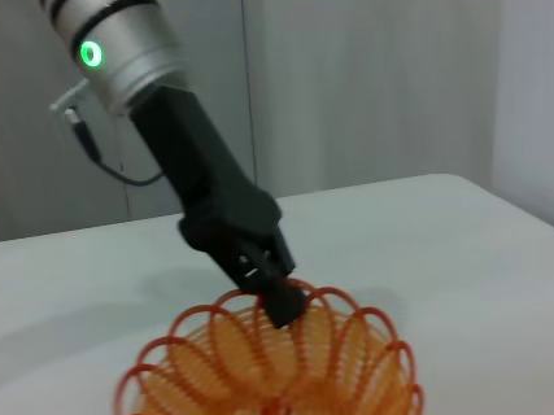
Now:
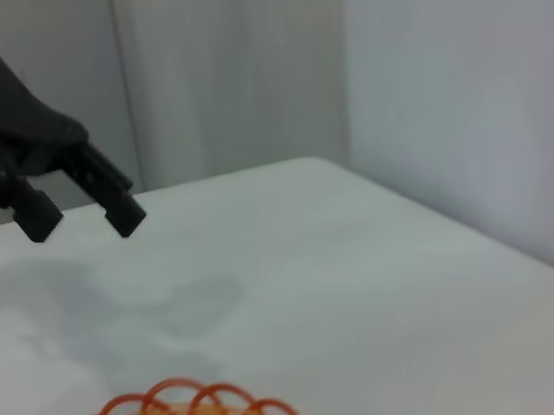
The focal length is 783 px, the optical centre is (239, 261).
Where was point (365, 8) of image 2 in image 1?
[524, 17]
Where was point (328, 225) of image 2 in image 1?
[465, 252]
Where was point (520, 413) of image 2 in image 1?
out of view
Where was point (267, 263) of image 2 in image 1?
[395, 291]
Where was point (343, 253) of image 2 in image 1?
[481, 287]
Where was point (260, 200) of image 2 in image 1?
[388, 218]
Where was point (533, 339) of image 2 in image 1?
out of view
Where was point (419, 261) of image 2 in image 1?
out of view
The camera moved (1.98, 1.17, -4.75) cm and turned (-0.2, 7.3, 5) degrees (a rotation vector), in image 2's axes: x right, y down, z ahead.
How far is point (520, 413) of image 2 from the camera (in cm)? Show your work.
Match in image 1: out of view, so can't triangulate
Estimated depth ~ 46.7 cm
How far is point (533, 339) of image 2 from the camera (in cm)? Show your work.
Match in image 1: out of view, so can't triangulate
Estimated depth ~ 53.8 cm
